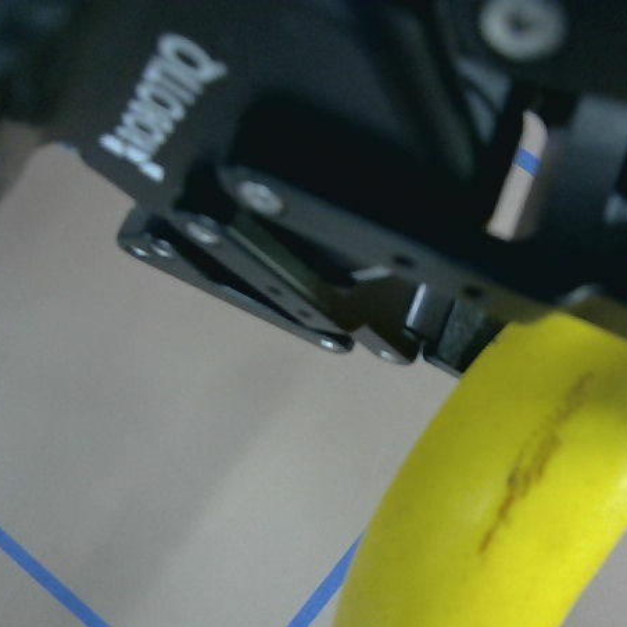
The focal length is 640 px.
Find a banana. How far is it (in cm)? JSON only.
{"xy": [526, 526], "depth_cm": 10.6}
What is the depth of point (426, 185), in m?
0.079
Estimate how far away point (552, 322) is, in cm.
11.2
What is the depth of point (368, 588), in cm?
11.8
